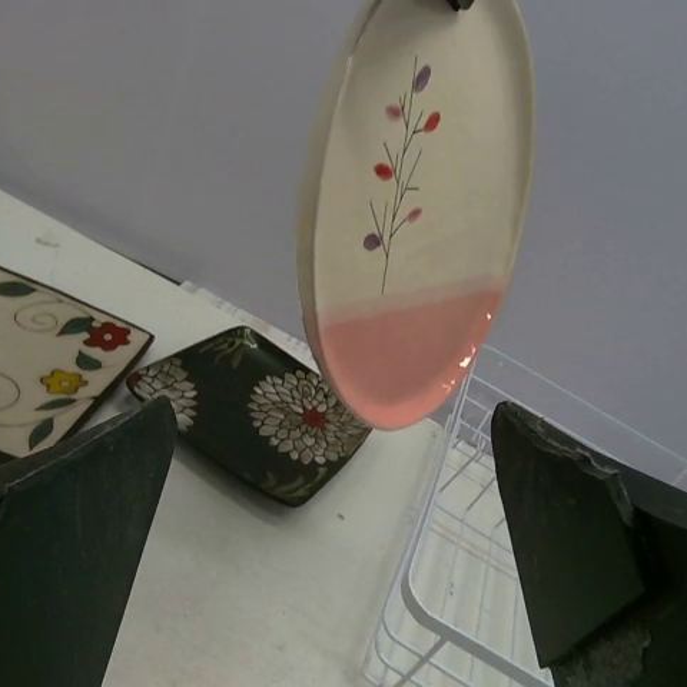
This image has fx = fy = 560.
<question>Sliding the rack seen at (470, 586) straight sideways out of the frame, which way is the longer trip, left or right?</question>
<answer>Left</answer>
<question>To get the rack seen at (470, 586) more centred, should the arm rotate the camera a bit right?</question>
<answer>Yes</answer>
